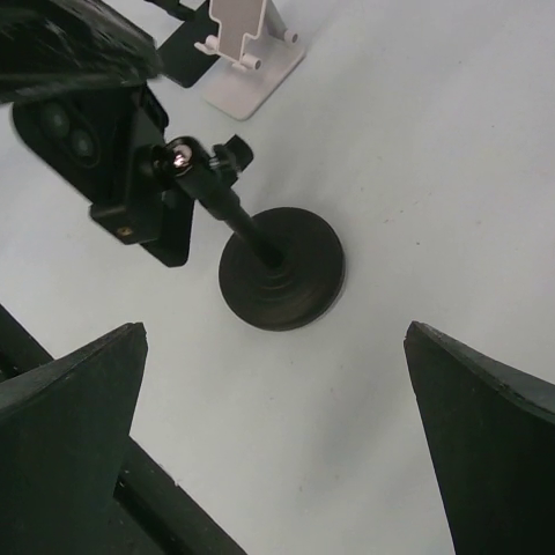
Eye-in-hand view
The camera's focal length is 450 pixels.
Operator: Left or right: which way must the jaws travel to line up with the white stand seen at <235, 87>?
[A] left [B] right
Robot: A
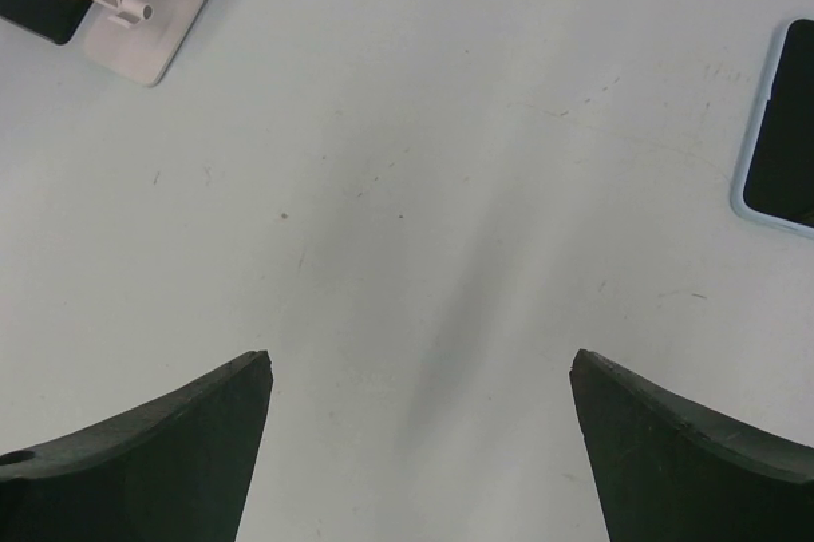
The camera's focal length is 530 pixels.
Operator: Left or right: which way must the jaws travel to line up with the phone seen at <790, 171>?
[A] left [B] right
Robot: B
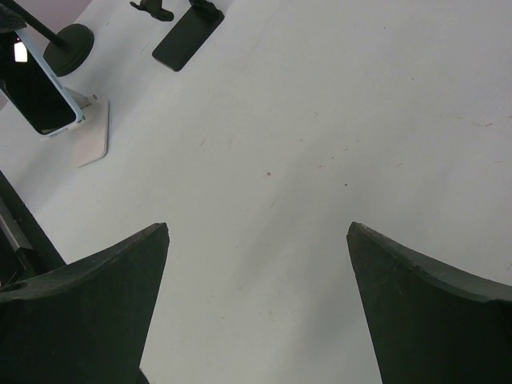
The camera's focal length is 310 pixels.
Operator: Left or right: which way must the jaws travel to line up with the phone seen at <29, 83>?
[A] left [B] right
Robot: A
